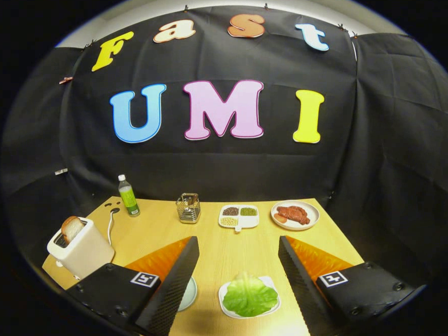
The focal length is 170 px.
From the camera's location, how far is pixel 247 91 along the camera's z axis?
666 mm

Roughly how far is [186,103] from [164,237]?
64.4cm

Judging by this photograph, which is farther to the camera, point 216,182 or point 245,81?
point 216,182

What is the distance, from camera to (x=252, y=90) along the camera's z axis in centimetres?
66.5

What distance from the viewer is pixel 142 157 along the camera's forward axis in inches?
30.83

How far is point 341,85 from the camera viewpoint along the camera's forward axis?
0.62 m

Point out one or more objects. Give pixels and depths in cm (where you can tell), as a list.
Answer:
- pale plate [189, 294]: 27.6 cm
- bench [217, 238]: 51.9 cm
- small white tray [275, 304]

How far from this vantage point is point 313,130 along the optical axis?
717 mm

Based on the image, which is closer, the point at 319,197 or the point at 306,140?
the point at 306,140

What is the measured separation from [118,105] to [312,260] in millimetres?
992

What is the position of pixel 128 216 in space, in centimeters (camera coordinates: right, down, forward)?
(-45.4, 25.0, 65.0)

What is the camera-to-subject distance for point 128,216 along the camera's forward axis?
65.8 centimetres

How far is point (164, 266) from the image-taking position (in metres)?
0.09

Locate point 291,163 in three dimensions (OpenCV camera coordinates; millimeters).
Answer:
(331, -25, 775)

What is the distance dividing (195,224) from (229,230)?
0.14 m

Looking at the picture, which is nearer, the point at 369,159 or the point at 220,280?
the point at 220,280

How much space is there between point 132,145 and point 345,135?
3.719ft

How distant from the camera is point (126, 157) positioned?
2.582 feet
